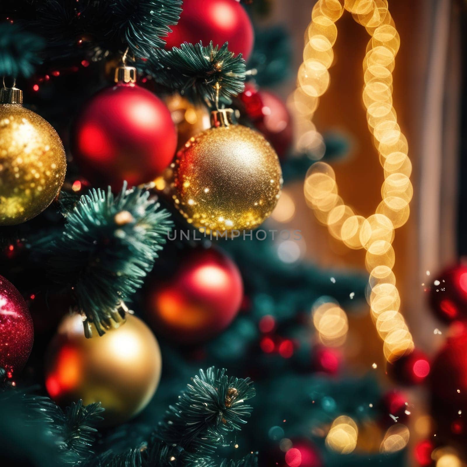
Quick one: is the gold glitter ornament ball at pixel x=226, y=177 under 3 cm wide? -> Nope
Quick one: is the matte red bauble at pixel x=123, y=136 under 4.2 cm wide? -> Nope
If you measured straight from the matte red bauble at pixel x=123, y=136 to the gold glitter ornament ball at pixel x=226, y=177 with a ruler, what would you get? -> Approximately 6.1 cm.
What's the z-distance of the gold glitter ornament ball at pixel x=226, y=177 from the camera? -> It's roughly 33.9 cm from the lens.
